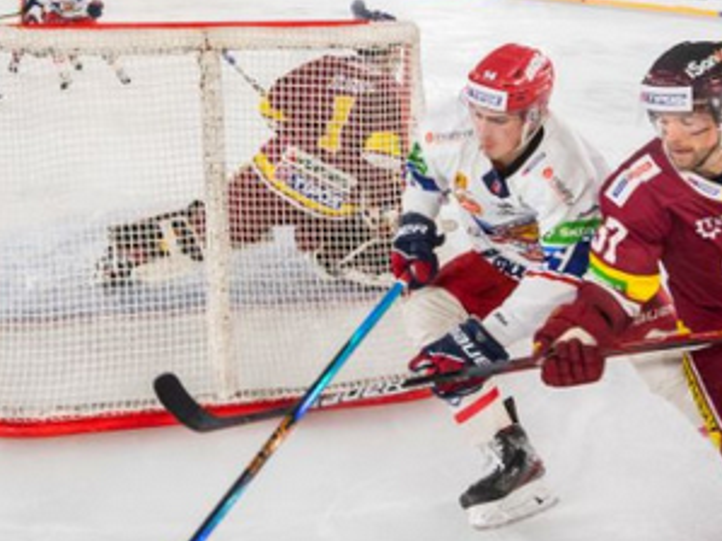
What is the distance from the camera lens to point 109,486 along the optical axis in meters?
2.70

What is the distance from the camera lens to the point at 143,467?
2.80 m

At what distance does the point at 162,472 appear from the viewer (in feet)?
9.11

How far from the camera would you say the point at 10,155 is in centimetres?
334

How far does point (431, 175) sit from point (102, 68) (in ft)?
16.5

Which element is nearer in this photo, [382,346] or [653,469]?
[653,469]

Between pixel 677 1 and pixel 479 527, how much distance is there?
17.1 metres

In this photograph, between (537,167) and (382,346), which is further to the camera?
(382,346)

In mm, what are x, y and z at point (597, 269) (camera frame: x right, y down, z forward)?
(530, -8, 2210)

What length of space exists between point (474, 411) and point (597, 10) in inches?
668

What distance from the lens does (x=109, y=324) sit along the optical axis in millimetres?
3508

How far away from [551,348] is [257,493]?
1.01 metres

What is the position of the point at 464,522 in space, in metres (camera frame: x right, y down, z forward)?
(0.27, 0.65, 2.62)

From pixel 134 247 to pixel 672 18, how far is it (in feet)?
50.3

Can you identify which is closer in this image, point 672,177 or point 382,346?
point 672,177

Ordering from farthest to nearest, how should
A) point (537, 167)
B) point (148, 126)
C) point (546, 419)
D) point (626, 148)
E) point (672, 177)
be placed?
point (626, 148) → point (148, 126) → point (546, 419) → point (537, 167) → point (672, 177)

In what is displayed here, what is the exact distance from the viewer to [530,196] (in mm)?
2554

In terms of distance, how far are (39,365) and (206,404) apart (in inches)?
23.8

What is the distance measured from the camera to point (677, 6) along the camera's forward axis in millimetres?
17785

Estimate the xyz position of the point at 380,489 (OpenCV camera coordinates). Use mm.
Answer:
(50, 597, 2746)

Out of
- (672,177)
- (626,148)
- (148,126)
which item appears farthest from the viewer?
(626,148)

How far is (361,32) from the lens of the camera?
3080mm

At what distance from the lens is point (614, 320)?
2148 millimetres
